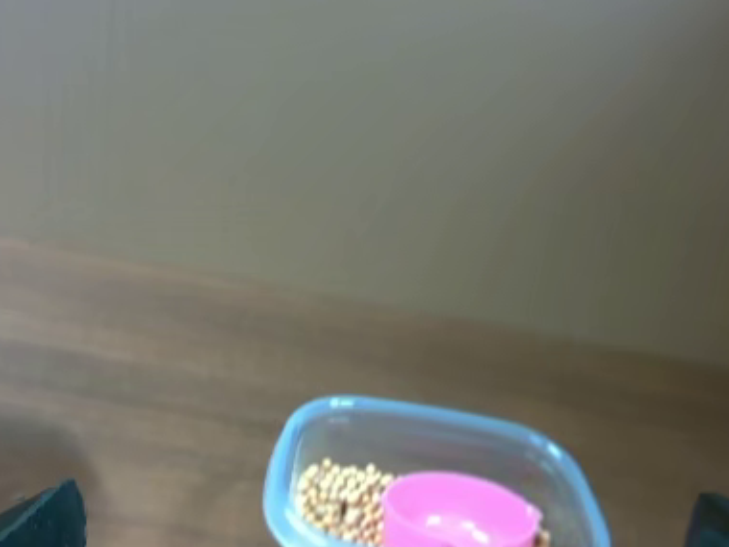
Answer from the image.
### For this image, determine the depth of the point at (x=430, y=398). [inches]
Its depth is about 19.8 in.

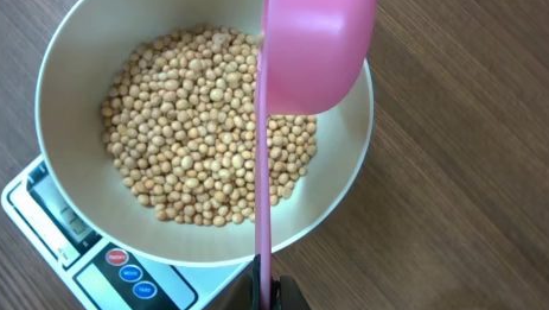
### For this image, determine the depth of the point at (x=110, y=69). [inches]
Its depth is about 9.1 in.

